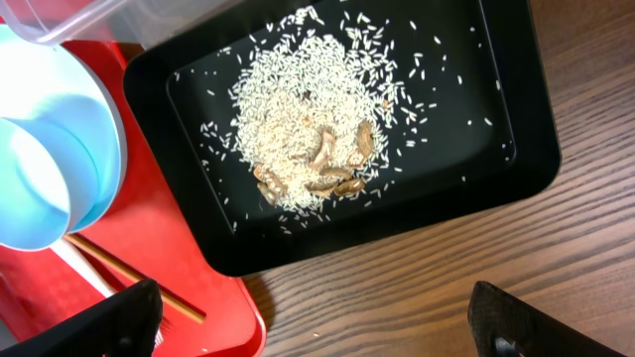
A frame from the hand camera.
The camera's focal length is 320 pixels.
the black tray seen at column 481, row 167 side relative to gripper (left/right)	right
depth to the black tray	250 mm
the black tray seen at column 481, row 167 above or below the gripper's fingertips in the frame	above
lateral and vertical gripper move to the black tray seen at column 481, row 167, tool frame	right by 129 mm / down by 25 mm
